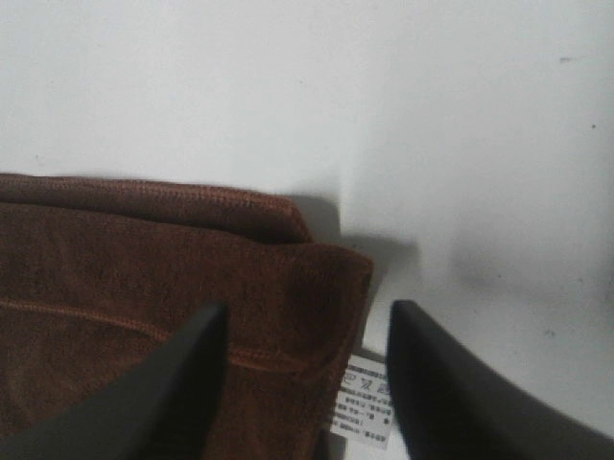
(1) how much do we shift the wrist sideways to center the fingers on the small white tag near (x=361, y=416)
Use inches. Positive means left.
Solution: -0.7
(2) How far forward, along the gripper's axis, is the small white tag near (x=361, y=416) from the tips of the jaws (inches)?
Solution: 0.9
